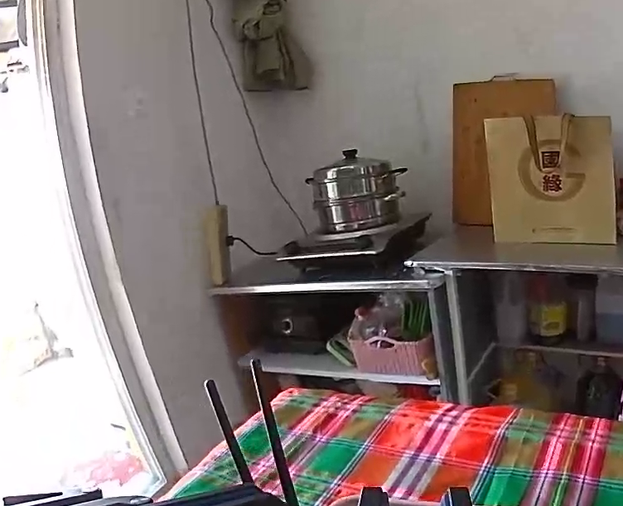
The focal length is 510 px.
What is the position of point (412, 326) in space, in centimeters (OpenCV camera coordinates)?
(25.3, 18.5, 125.9)

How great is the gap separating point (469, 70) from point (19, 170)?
2.74 m

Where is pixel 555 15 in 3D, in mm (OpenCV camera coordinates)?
(649, -739, 1256)

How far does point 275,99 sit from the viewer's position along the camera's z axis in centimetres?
177.6

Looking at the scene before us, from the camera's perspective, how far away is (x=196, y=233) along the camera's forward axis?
1.50 meters

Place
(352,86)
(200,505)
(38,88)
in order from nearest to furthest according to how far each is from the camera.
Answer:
(200,505) < (38,88) < (352,86)

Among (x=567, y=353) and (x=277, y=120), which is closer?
(x=567, y=353)

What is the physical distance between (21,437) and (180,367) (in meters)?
1.73

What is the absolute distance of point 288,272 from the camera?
1.47m

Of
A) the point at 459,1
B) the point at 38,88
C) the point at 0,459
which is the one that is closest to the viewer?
the point at 38,88

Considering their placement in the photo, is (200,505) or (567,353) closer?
(200,505)

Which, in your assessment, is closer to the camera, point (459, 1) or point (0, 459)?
point (459, 1)

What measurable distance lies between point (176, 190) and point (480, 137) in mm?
886

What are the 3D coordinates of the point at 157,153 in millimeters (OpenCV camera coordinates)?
(-442, -298, 1403)

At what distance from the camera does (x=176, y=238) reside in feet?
4.75

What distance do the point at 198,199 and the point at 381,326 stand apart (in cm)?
66.7

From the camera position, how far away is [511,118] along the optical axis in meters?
1.14

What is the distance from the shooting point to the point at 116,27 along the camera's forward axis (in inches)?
50.06

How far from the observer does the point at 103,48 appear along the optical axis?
4.111 feet

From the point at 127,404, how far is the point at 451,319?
3.176 ft

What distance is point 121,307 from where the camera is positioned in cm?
135.6

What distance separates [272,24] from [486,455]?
1585mm

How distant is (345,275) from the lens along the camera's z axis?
4.221 feet
